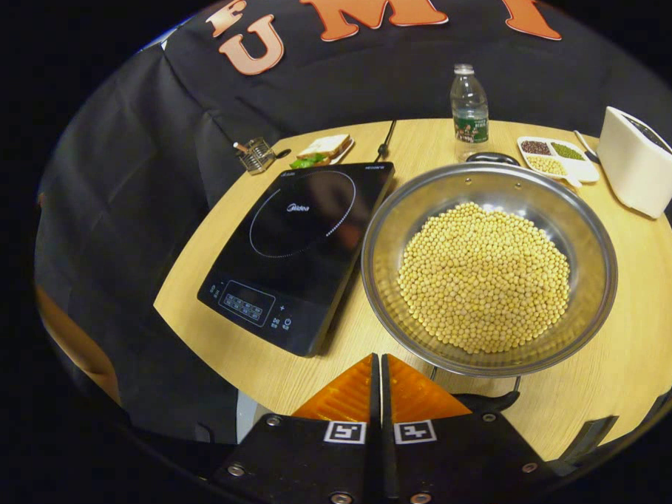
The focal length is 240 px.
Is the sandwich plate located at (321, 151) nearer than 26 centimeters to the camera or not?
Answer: No.
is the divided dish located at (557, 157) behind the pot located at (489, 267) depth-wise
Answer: Yes.
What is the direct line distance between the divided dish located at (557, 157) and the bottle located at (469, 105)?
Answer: ~20.7 centimeters.
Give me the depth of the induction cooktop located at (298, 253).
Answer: ~30.7 centimeters.
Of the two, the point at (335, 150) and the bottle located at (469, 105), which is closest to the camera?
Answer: The bottle located at (469, 105).
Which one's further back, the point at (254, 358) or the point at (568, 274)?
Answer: The point at (254, 358).
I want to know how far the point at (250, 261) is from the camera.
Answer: ~33.4 centimeters.
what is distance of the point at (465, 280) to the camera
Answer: ~22.2 centimeters.
